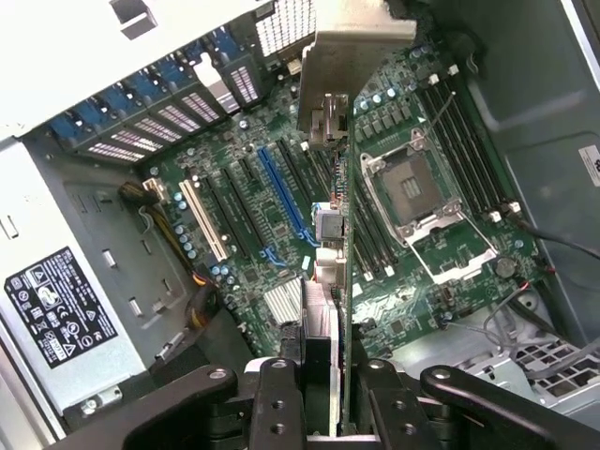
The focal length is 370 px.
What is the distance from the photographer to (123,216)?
30.3 cm

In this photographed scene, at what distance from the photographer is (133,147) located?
1.043 ft

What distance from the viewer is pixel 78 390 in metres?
0.23

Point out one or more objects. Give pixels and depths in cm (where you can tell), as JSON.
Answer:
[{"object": "empty CPU socket", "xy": [412, 187], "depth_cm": 36.4}, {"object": "gpu", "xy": [343, 272]}]

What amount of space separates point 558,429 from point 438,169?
0.31m

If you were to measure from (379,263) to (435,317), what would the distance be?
0.08 meters

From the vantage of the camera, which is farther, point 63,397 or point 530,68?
point 530,68

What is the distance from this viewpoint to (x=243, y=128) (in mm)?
363

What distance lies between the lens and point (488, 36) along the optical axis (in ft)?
0.98

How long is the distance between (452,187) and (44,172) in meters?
0.34

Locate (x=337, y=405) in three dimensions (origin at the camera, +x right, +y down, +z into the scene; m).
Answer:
(0.012, 0.056, 0.116)

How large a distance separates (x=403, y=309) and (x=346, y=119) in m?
0.29

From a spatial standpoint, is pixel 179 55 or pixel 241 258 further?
pixel 241 258

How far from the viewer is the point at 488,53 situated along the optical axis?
312mm

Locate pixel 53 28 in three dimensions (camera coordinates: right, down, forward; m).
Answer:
(-0.252, -0.206, 0.375)

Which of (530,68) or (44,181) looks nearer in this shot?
(44,181)

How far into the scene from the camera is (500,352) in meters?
0.39

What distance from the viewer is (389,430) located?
0.250 ft
